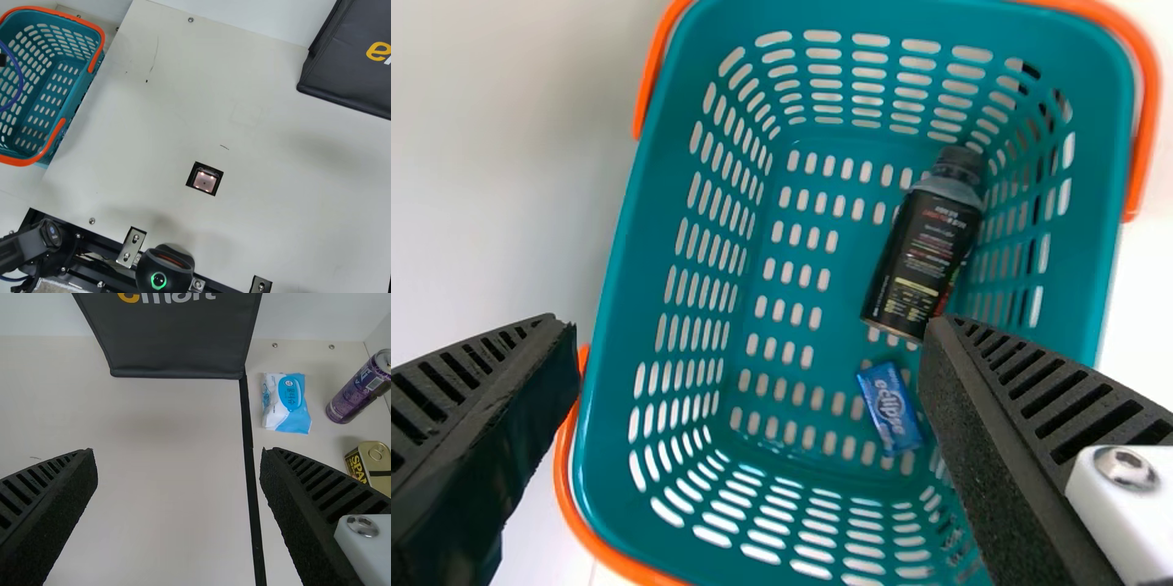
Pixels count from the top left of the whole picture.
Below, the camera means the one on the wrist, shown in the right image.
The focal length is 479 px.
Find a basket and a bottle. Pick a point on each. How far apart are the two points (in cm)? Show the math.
Basket: at (618, 331), depth ≈ 27.8 cm
Bottle: at (927, 249), depth ≈ 37.6 cm
Gap across the image ≈ 21.8 cm
Depth gap = 37.6 - 27.8 = 9.8 cm
Total distance = √(gap across the image² + depth gap²) = √(21.8² + 9.8²) = 23.9 cm
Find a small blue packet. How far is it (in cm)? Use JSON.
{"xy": [891, 407], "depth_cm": 41.3}
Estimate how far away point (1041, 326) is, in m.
0.274
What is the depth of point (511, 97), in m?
0.399
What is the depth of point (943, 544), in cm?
32.6
